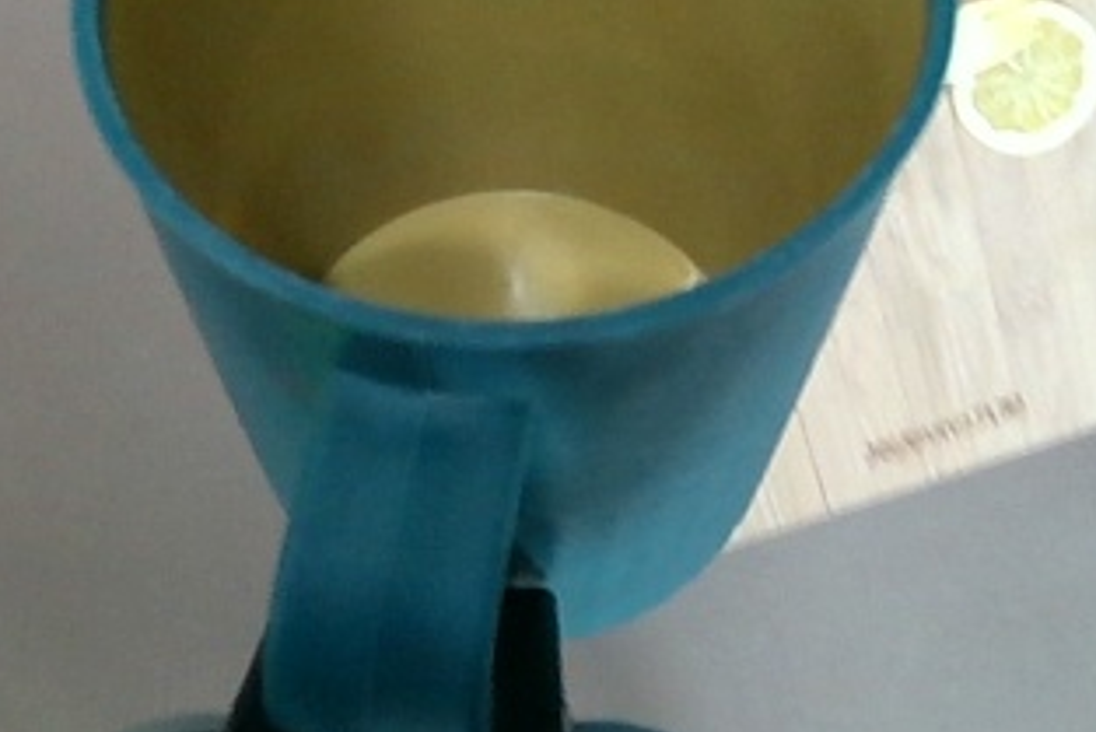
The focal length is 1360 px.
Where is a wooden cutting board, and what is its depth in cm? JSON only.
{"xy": [1024, 309], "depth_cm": 55.7}
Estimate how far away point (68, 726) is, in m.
0.62
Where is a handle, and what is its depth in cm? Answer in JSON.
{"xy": [407, 495], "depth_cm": 11.1}
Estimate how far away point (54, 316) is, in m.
0.55
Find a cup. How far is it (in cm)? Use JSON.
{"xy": [516, 5], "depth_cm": 17.9}
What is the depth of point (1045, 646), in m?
0.64
